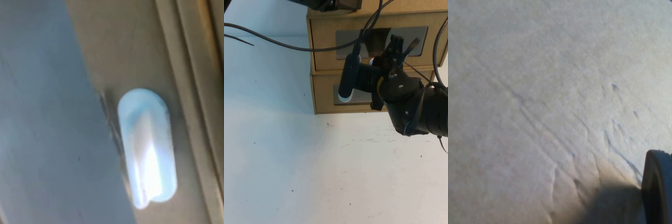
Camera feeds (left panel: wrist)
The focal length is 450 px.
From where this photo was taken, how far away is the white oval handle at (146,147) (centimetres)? 12.6 centimetres
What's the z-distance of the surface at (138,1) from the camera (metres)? 0.113 metres
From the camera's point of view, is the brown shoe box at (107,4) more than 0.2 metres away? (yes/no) no
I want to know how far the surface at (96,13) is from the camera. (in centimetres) 12.0 centimetres
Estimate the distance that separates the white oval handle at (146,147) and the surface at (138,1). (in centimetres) 4.1 centimetres
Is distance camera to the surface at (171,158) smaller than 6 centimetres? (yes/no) no
